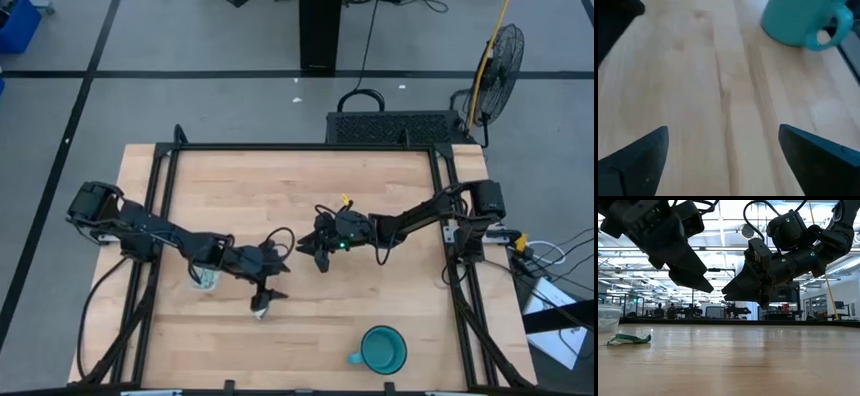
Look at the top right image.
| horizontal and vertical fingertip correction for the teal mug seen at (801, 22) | right: 12.8 cm; up: 7.5 cm |
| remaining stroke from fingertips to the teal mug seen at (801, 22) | 18.3 cm |
